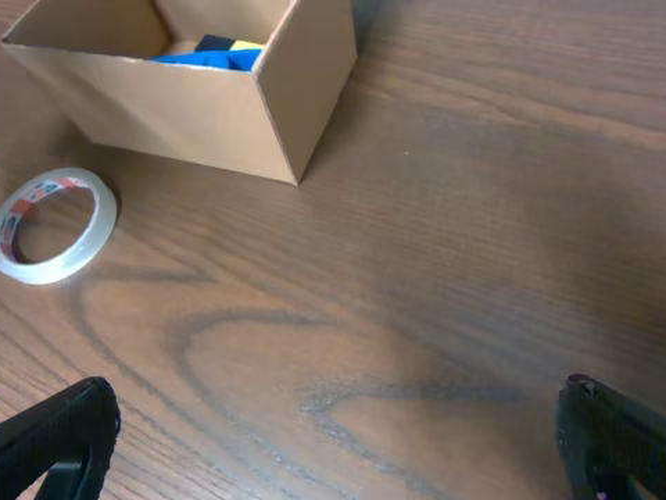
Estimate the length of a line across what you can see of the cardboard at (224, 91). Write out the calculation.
Physical size ~ 20.9 cm
Opposite edges: (49, 91), (339, 91)
Size in the image = 339 - 49 = 290 px
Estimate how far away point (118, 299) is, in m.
0.300
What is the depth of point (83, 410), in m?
0.084
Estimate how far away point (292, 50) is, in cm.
26.6
